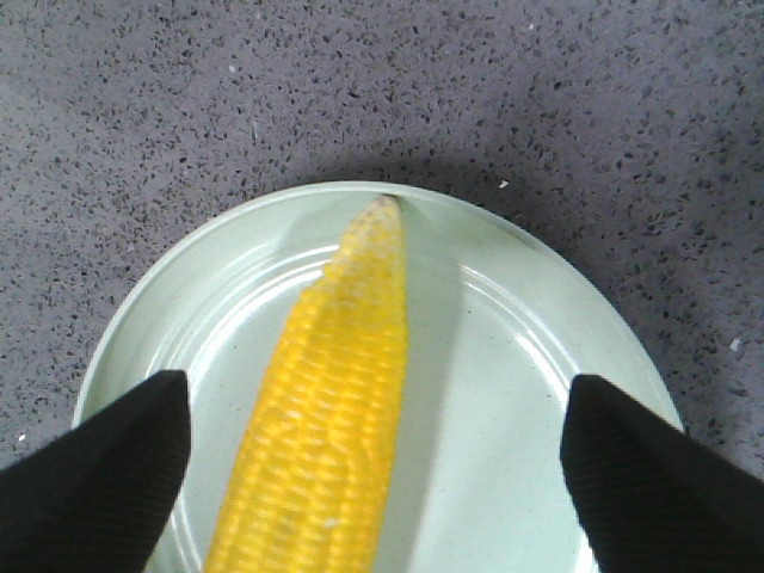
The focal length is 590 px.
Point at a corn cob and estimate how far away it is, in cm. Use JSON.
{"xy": [306, 496], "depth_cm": 15.7}
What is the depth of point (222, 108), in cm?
22.7
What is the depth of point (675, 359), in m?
0.18
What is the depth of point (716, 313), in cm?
17.7
